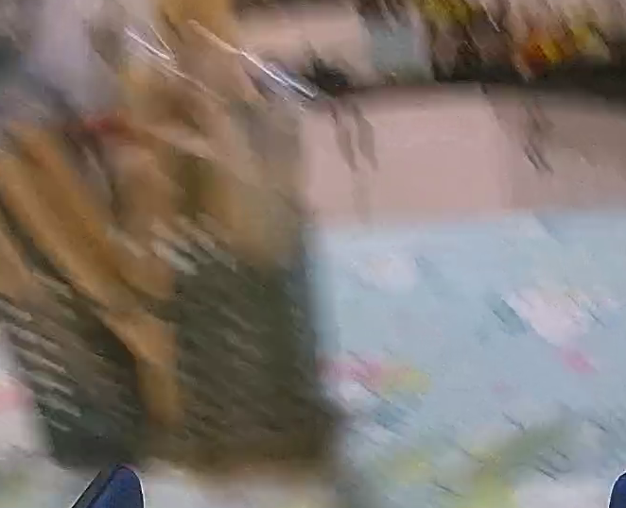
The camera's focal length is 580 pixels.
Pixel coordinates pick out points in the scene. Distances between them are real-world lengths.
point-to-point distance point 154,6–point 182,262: 220 centimetres
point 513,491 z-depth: 22 centimetres
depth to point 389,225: 70 centimetres
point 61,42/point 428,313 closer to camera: Point 428,313
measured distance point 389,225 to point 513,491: 49 centimetres
